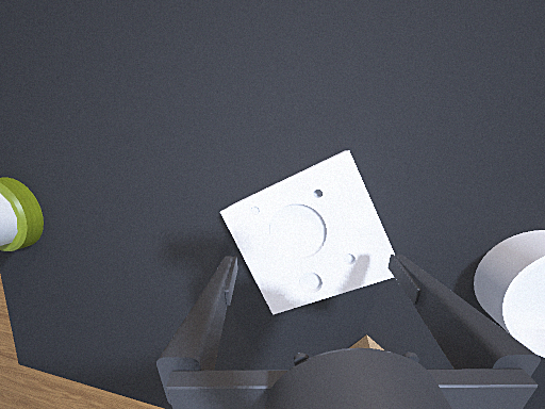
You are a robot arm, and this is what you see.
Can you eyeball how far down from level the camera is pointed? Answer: around 73°
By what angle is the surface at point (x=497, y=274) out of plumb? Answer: around 0°
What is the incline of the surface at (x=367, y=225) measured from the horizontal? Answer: around 0°
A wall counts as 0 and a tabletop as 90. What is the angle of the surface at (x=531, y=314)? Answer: around 90°
